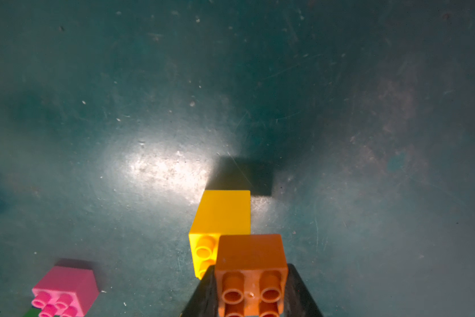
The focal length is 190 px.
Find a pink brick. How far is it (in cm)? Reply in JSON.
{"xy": [65, 292], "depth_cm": 14.9}
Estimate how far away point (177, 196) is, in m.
0.135
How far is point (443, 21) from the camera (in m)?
0.092
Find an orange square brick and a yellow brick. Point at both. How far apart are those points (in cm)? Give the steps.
Orange square brick: pixel (251, 262), depth: about 7.9 cm
Yellow brick: pixel (223, 215), depth: about 10.7 cm
Difference across the image: about 1.9 cm
Depth difference = 10.7 - 7.9 = 2.8 cm
Distance = sqrt(difference across the image^2 + depth difference^2) = sqrt(1.9^2 + 2.8^2) = 3.4 cm
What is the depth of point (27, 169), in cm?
12.7
